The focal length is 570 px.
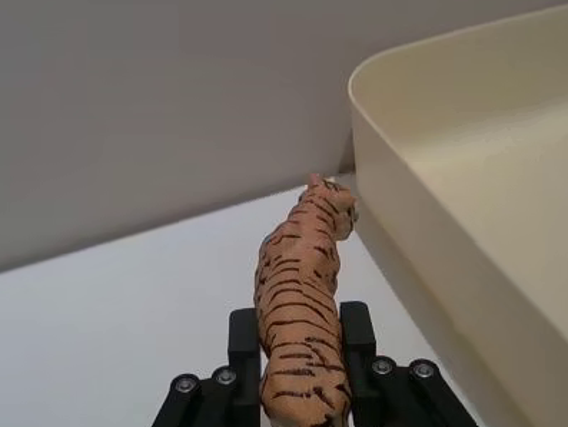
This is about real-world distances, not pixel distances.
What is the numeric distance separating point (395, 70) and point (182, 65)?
0.120 meters

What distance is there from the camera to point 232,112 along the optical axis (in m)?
0.316

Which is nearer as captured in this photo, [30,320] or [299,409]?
[299,409]

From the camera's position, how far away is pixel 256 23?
289 millimetres

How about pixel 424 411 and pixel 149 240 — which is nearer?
pixel 424 411

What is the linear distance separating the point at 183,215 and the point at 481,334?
0.608ft

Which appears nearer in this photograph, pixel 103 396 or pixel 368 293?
pixel 103 396

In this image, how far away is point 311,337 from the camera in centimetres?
15.5

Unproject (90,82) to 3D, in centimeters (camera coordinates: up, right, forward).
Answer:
(6.4, -9.5, 27.5)

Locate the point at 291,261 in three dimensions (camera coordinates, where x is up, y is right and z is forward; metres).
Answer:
(-0.015, 0.002, 0.171)

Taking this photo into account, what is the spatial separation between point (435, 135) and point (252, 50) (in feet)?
0.437

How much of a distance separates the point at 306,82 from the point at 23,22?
149mm

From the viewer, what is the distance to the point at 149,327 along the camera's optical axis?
10.99 inches

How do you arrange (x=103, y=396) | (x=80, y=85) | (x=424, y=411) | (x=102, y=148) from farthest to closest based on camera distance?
(x=102, y=148) → (x=80, y=85) → (x=103, y=396) → (x=424, y=411)

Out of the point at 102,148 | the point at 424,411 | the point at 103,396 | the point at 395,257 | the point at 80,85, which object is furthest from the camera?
the point at 395,257

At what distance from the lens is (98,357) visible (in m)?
0.265

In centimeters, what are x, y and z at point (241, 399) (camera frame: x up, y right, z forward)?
(-4.9, -1.1, 14.9)

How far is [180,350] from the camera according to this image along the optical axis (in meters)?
0.270

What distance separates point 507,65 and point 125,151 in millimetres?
236

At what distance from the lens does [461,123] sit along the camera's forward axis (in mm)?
363

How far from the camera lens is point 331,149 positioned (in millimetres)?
359

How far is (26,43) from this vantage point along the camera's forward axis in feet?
0.827

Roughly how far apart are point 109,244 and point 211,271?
2.47 inches
